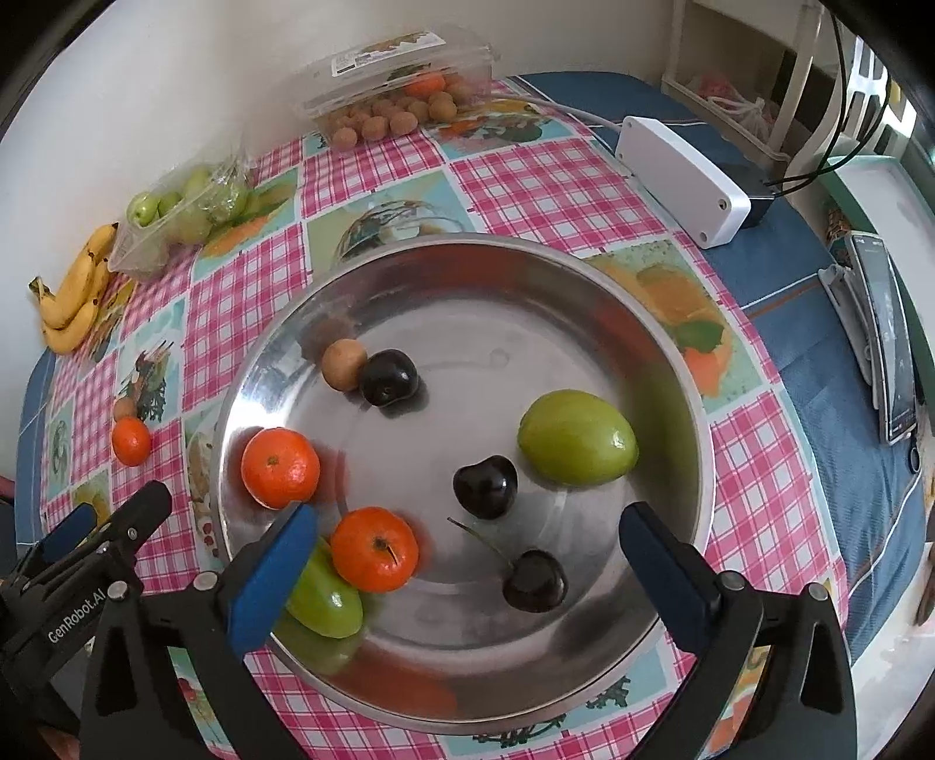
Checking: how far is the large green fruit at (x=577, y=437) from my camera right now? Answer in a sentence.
The distance between the lens and the large green fruit at (x=577, y=437) is 13.2 cm.
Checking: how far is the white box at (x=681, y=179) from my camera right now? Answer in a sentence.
The distance between the lens and the white box at (x=681, y=179) is 17.7 cm.
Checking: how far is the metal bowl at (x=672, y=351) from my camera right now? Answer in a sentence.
The distance between the lens and the metal bowl at (x=672, y=351) is 13.8 cm.
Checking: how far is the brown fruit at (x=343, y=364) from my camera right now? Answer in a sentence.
The distance between the lens and the brown fruit at (x=343, y=364) is 16.9 cm.
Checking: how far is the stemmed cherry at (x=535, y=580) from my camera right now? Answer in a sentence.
The distance between the lens and the stemmed cherry at (x=535, y=580) is 12.9 cm.
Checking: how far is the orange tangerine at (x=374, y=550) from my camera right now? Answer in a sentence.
The distance between the lens and the orange tangerine at (x=374, y=550) is 13.0 cm.
